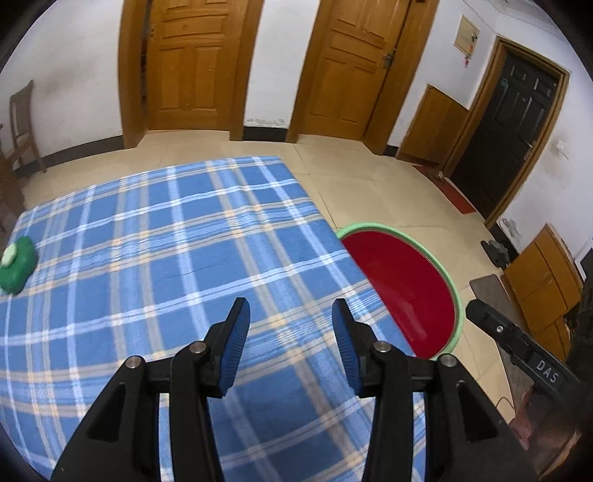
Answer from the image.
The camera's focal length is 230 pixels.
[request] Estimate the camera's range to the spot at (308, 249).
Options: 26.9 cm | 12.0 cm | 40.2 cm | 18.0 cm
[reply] 26.9 cm
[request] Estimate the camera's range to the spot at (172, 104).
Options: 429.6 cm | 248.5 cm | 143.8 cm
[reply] 143.8 cm
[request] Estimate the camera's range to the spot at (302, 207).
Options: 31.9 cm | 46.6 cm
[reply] 31.9 cm
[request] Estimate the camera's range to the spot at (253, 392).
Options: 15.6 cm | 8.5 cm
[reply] 15.6 cm
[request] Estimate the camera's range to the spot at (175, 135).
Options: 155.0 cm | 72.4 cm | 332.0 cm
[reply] 155.0 cm
